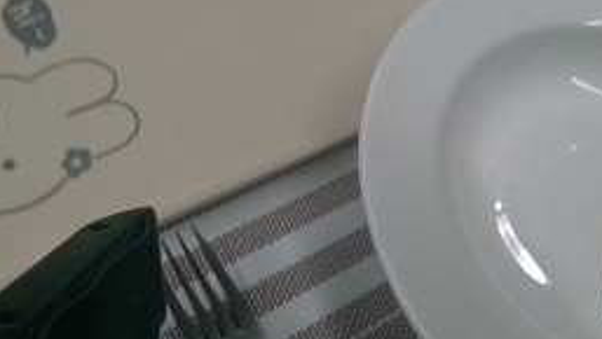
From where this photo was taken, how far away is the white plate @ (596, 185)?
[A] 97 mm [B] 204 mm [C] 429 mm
B
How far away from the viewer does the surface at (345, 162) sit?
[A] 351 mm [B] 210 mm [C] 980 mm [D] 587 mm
B
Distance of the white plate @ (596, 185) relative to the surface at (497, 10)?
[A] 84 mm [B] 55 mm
A
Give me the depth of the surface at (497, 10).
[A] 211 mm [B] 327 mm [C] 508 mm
A
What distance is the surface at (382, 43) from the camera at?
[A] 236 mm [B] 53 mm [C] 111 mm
A
